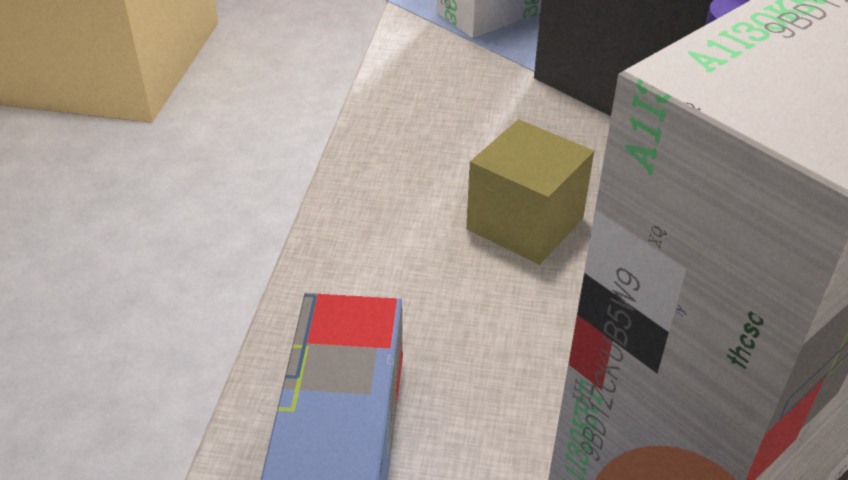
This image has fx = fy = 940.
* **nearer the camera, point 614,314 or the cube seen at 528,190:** point 614,314
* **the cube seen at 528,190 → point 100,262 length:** 135.7 cm
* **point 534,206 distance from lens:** 43.4 cm
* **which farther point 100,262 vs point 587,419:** point 100,262
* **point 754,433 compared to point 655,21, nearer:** point 754,433
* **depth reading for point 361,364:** 35.8 cm
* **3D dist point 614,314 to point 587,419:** 4.5 cm
